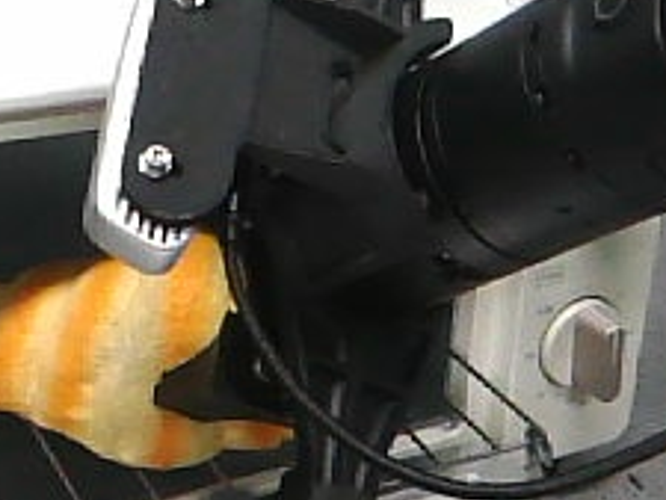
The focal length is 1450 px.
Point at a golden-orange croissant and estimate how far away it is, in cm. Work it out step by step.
Position in the image: (63, 344)
Endpoints: (73, 262), (110, 457)
Span in the image = sqrt((110 - 73)^2 + (457 - 262)^2) = 198 px
True span: about 6.4 cm
Distance = focal length * true span / span in the image = 1450 * 6.4 / 198 = 46.9 cm
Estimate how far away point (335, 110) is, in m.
0.322
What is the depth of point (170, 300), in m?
0.458
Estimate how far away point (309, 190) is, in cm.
33.0
